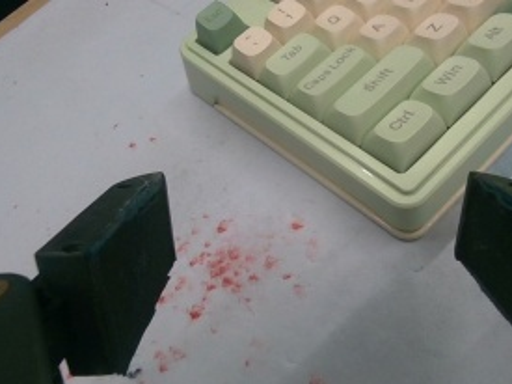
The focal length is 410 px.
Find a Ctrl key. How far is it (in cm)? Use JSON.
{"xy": [408, 131], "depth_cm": 12.6}
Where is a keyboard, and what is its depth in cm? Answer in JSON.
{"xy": [388, 88], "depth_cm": 13.7}
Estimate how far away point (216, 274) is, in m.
0.156
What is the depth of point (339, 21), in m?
0.160
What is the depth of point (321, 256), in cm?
14.7
